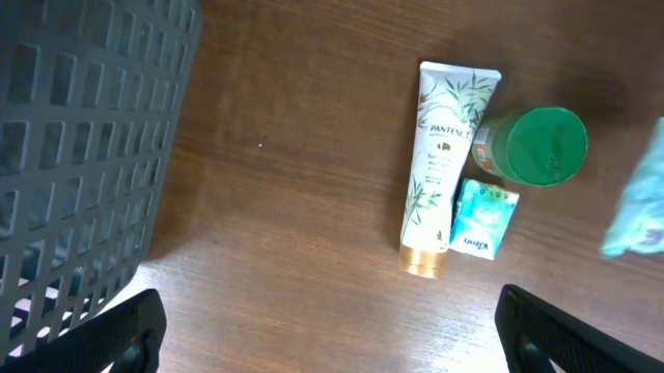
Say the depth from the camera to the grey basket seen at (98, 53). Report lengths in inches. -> 7.7 inches
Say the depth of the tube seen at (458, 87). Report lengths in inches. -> 12.8 inches
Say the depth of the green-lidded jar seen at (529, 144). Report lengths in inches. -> 10.8 inches
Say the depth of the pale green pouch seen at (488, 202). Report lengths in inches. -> 13.2 inches
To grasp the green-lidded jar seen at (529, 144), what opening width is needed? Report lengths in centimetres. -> 6.1 centimetres
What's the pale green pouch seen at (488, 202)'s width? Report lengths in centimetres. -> 5.1 centimetres
